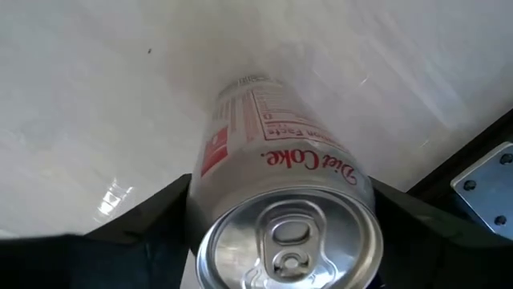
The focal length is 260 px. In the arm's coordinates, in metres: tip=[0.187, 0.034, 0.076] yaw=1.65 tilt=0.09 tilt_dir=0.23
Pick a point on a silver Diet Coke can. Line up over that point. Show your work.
Silver Diet Coke can: at (280, 193)
Spot straight below the gripper: (280, 187)
Gap right in the image ≈ -0.004 m
Gap up in the image ≈ 0.021 m (measured parallel to the ground, though from here the point appears below the landing spot)
Image right, in the arm's axes = (cos(yaw), sin(yaw)) = (cos(1.65), sin(1.65)) = (-0.079, 0.997)
Image up, in the arm's axes = (-sin(yaw), cos(yaw)) = (-0.997, -0.079)
Move = gap right × image right + gap up × image up = -0.004 × (-0.079, 0.997) + 0.021 × (-0.997, -0.079) = (-0.021, -0.006) m
Goal = tip + move = (0.187, 0.034) + (-0.021, -0.006) = (0.166, 0.028) m
Length of the move = √((-0.021)² + (-0.006)²) = 0.022 m
Lined up before the move (within 0.02 m)? 0.022 ≥ 0.02, so no
